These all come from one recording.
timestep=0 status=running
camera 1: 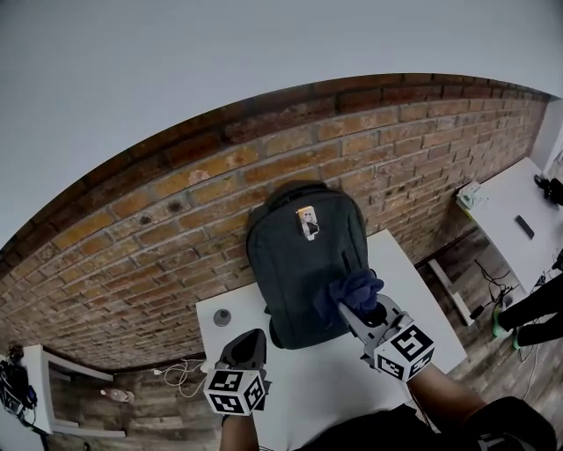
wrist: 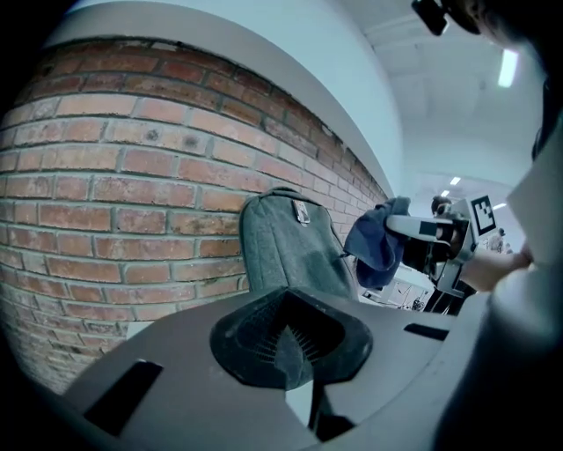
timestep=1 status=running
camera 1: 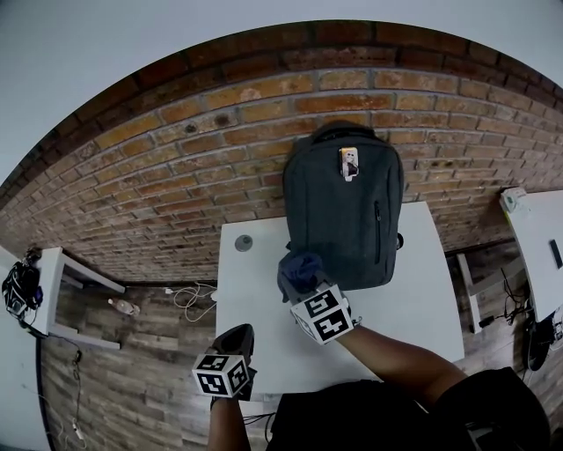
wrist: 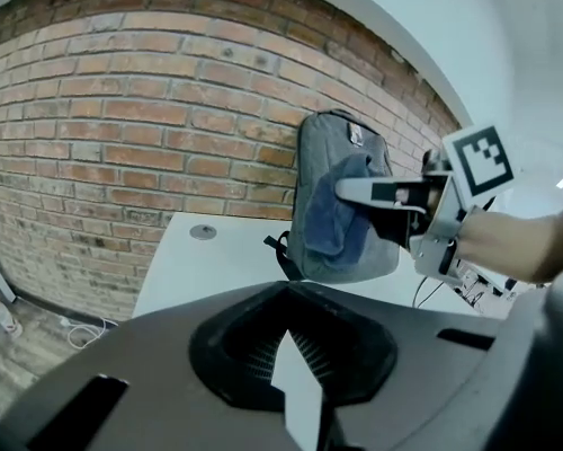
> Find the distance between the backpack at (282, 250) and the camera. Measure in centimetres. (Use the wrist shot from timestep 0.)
Its depth is about 24.3 cm.
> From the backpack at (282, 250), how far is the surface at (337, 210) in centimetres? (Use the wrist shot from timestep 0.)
About 49.0 cm apart.
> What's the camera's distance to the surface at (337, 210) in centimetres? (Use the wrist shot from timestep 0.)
It's roughly 63.5 cm from the lens.
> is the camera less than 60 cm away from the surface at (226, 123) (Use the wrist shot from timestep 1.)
yes
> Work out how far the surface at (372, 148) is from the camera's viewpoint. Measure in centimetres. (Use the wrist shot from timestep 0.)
About 49.0 cm.
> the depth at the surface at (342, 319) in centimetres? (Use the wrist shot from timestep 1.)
Around 6.8 cm.
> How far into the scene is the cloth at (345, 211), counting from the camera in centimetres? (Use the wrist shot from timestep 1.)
The depth is 20.1 cm.
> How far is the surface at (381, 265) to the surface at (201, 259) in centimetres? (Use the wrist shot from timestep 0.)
About 36.5 cm.
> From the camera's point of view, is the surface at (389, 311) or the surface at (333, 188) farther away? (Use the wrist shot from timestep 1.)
The surface at (333, 188) is the more distant one.
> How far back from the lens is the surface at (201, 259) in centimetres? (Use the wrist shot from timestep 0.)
Looks like 28.5 cm.
